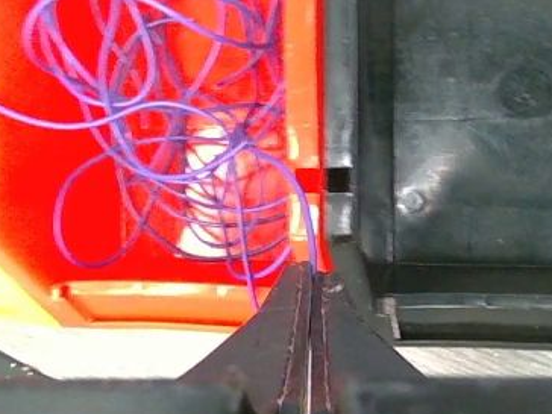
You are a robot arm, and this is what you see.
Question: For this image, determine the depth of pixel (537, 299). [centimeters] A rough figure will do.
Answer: 18 cm.

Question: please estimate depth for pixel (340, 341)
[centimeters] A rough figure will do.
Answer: 9 cm.

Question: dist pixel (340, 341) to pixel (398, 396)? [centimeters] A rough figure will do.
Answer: 6 cm.

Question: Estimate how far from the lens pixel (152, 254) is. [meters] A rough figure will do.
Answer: 0.26 m.

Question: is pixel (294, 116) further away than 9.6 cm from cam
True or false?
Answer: True.

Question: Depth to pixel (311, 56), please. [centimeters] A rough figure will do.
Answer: 16 cm.

